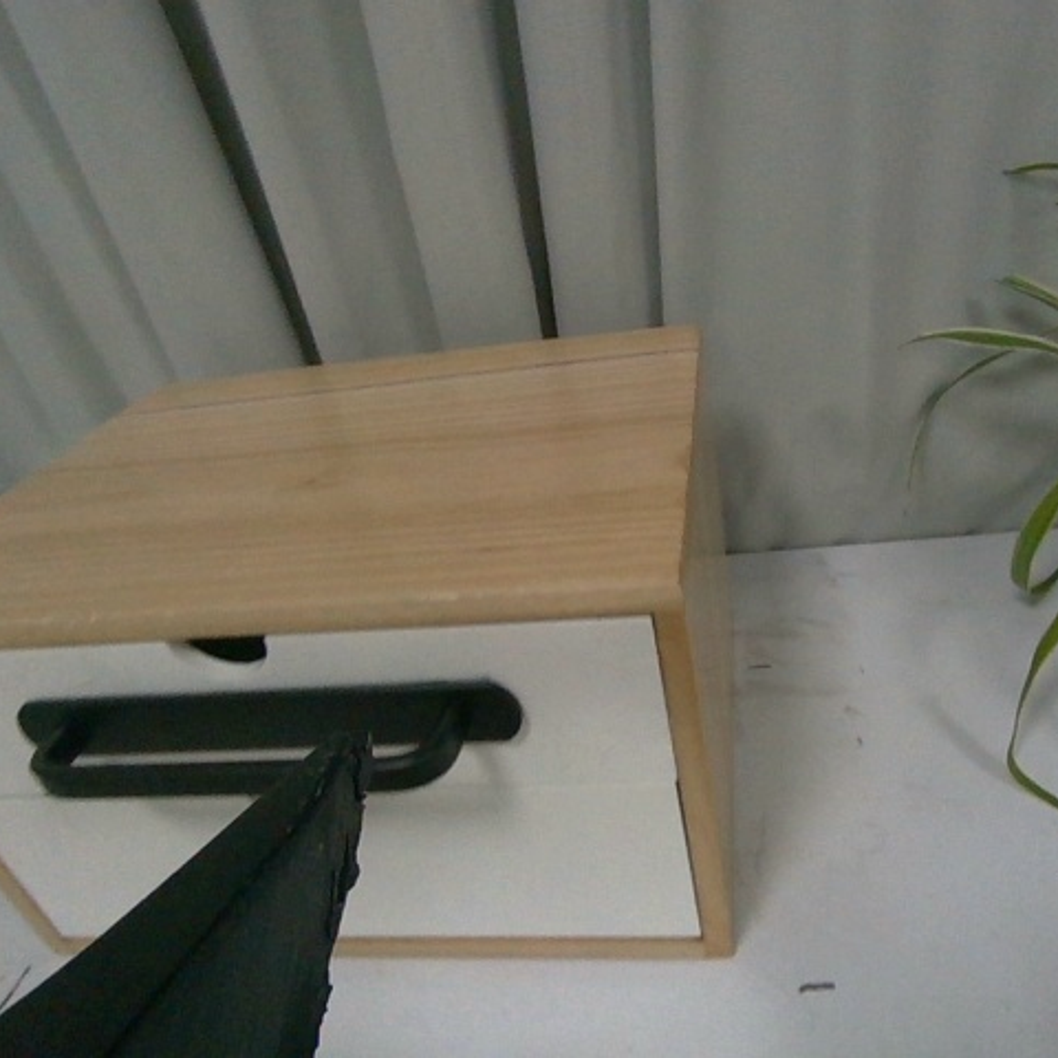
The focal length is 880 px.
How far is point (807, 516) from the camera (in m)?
0.667
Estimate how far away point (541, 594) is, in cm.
29.6
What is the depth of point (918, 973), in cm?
38.6
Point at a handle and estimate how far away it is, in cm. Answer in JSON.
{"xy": [441, 717], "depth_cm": 31.3}
